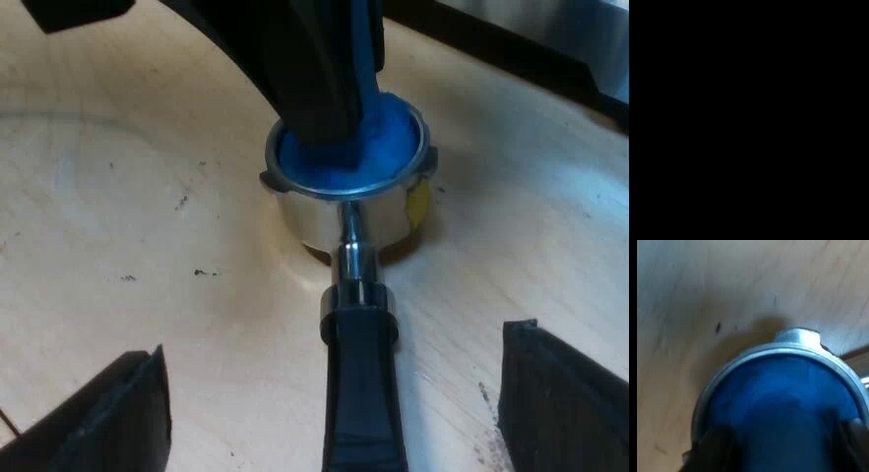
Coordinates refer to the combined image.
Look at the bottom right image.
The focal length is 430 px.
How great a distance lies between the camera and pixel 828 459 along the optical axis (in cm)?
9.7

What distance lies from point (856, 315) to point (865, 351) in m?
0.015

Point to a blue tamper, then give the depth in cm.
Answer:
(779, 401), 11.6 cm

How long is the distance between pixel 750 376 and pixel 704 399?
0.051 feet

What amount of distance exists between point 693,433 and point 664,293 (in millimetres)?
62

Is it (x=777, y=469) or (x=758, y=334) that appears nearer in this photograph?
(x=777, y=469)

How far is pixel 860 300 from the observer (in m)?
0.170

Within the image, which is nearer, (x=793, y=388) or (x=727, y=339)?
(x=793, y=388)

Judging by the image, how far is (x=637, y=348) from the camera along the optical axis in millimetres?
167

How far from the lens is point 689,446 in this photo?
17.1 cm

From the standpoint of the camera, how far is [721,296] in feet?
0.549

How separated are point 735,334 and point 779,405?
6.0 centimetres

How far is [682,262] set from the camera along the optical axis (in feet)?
0.544

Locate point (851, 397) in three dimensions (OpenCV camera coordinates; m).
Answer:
(0.030, 0.013, 0.130)

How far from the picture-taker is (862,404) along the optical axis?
13.0 centimetres

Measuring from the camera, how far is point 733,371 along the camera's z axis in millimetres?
128

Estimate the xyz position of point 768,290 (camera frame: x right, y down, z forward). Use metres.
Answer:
(0.006, -0.026, 0.168)

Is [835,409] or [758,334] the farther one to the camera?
[758,334]
